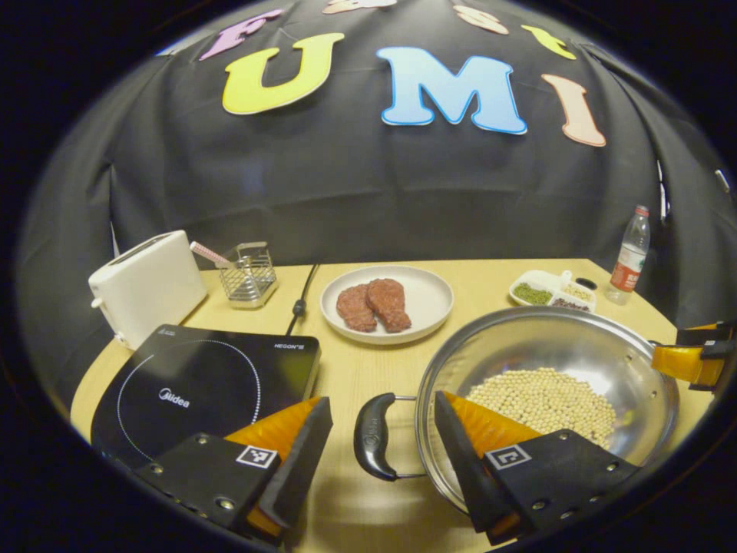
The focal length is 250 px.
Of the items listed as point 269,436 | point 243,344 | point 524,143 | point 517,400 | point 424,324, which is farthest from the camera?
point 524,143

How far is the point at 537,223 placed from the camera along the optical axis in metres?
0.541

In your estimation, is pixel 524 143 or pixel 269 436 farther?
pixel 524 143

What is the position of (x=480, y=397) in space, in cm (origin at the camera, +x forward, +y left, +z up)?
(21.2, -11.7, -14.6)

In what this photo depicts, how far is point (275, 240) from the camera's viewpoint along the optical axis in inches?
23.72

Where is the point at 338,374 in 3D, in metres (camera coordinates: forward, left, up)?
(0.284, 0.040, -0.138)

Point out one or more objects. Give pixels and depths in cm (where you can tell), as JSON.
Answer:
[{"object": "black induction cooktop", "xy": [200, 384], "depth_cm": 19.6}, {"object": "steel pot", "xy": [555, 344], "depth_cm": 22.6}, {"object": "wire rack", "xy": [248, 273]}, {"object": "white toaster", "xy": [147, 286]}]

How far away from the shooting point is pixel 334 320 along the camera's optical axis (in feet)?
1.215

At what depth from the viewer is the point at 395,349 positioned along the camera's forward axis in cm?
32.0

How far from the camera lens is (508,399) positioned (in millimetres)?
201

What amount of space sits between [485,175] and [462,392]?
21.03 inches

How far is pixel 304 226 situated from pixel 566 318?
0.574 m

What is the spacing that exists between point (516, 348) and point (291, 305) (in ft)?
1.234

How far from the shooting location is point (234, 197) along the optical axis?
1.785 ft

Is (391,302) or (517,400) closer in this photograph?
(517,400)

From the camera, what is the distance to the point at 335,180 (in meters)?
0.534

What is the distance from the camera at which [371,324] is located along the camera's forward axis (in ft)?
1.128

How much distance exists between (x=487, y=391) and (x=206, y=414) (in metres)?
0.291
